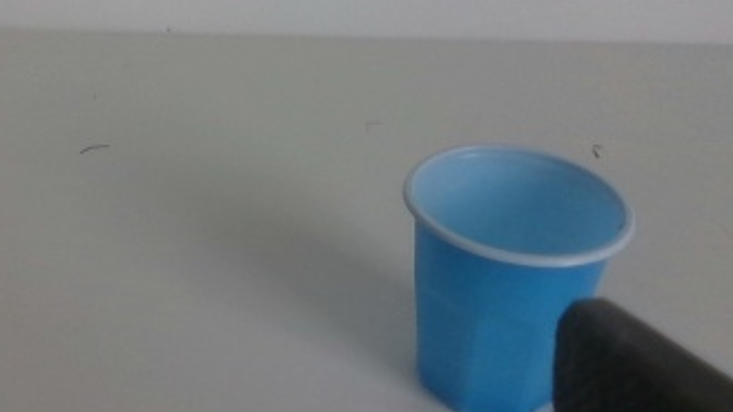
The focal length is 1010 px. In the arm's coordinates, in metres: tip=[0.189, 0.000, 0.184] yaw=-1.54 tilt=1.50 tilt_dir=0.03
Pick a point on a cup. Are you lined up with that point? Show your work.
Cup: pixel (522, 217)
Spot straight below the gripper: below the image
Offset right in the image ≈ 0.109 m
Offset up in the image ≈ 0.217 m
Image right, in the arm's axes = (cos(yaw), sin(yaw)) = (cos(-1.54), sin(-1.54)) = (0.031, -1.000)
Image up, in the arm's axes = (-sin(yaw), cos(yaw)) = (1.000, 0.031)
Move = offset right × image right + offset up × image up = 0.109 × (0.031, -1.000) + 0.217 × (1.000, 0.031) = (0.220, -0.102) m
New position = tip + move = (0.189, 0.000) + (0.220, -0.102) = (0.409, -0.102) m
Distance to move = √(0.220² + (-0.102)²) = 0.242 m
Lined up (within 0.02 m)? 0.242 ≥ 0.02, so no
